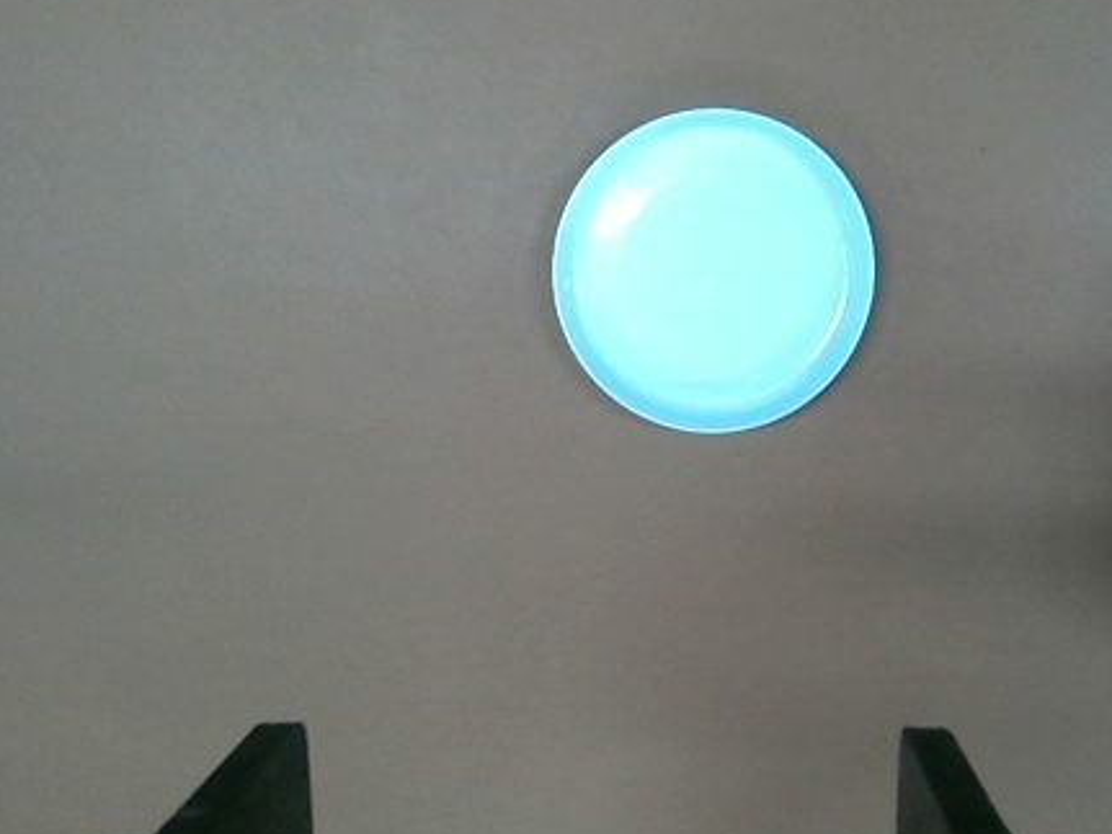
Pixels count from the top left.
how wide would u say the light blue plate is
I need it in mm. ~185 millimeters
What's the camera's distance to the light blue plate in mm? ~584 millimeters
